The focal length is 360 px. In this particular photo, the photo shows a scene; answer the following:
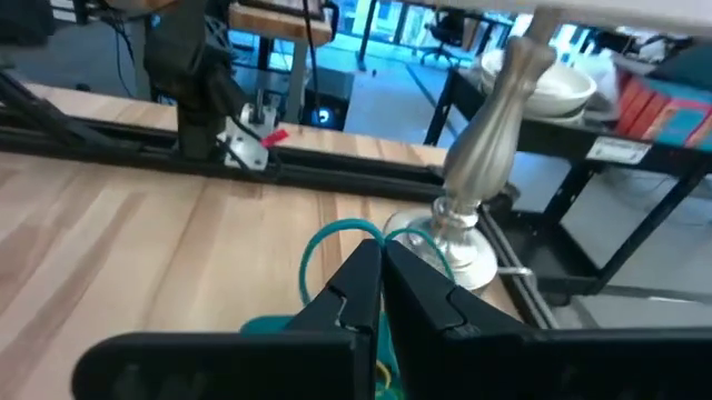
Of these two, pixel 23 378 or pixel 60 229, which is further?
pixel 60 229

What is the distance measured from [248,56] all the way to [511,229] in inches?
94.68

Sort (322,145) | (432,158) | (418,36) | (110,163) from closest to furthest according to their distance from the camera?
1. (110,163)
2. (322,145)
3. (432,158)
4. (418,36)

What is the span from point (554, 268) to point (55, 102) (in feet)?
5.349

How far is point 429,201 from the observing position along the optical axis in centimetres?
50.6

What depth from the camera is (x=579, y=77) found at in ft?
3.344

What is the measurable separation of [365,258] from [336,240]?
0.322 m

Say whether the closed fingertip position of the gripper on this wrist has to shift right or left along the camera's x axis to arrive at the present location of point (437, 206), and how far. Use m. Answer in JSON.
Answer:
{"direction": "right", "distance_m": 0.073}

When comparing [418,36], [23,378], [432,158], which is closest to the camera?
[23,378]

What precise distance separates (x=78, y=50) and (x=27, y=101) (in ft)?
9.161

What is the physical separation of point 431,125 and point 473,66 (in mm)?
282

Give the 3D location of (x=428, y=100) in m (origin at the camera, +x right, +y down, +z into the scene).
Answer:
(0.719, -0.931, 3.460)

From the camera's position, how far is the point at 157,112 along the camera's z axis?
0.551 m

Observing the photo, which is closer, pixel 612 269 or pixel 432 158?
pixel 432 158

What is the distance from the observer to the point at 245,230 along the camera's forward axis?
1.283 feet

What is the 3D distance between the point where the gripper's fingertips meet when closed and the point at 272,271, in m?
0.267

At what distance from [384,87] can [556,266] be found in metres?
2.471

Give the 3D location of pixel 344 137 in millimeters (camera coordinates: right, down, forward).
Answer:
(-16, -105, 627)

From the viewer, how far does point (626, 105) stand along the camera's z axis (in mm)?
1088

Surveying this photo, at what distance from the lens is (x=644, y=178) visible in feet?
9.378

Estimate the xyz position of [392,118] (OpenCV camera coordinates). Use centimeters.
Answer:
(30.6, -63.3, 288.0)

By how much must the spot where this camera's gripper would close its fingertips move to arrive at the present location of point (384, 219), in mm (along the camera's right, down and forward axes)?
(28, 8, 351)

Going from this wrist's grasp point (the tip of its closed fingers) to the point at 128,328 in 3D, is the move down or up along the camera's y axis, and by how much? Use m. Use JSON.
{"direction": "down", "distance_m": 0.082}

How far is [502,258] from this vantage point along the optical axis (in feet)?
1.367

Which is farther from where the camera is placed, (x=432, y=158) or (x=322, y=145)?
(x=432, y=158)

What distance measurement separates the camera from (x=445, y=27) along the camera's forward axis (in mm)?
4360

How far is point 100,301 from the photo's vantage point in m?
0.290
